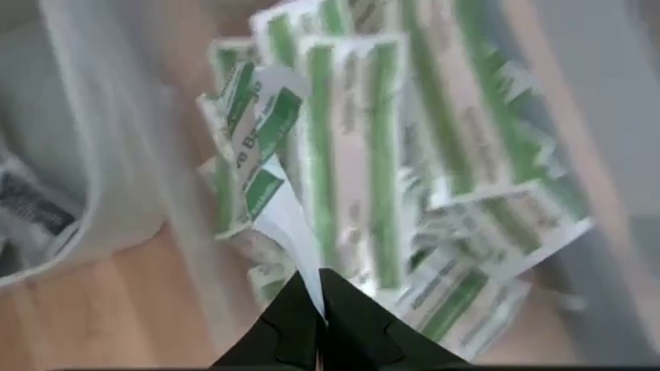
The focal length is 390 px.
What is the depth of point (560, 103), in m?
0.17
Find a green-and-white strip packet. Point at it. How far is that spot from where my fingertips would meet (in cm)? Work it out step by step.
Where the fingertips would meet: at (319, 282), depth ≈ 10.9 cm
Green-and-white strip packet: at (354, 67), depth ≈ 12.7 cm
Ahead = object depth − fingertip depth = 12.7 − 10.9 = 1.8 cm
Right of the fingertips ≈ 1.3 cm
Down from the fingertips ≈ -6.7 cm
Total distance = √(ahead² + right² + down²) = √(1.8² + 1.3² + (-6.7)²) = 7.1 cm
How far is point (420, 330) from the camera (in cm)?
13.3
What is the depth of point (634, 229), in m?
0.16
